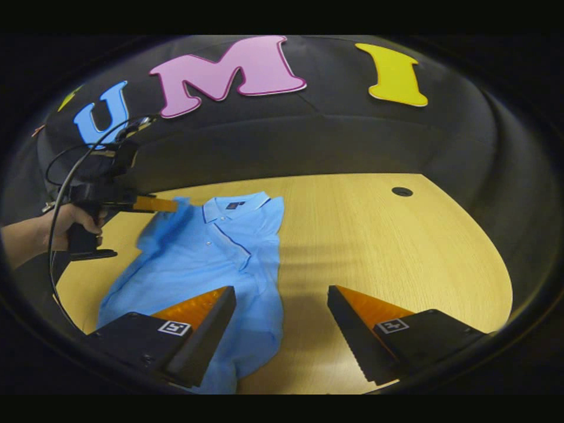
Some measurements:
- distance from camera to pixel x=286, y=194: 44.5cm
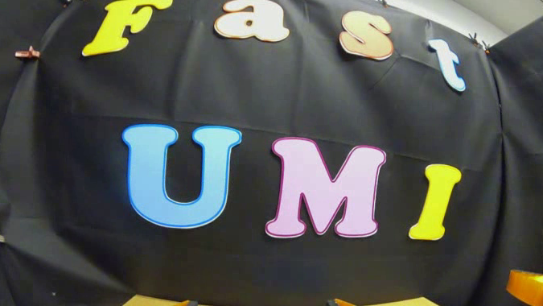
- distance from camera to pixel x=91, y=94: 65.1cm
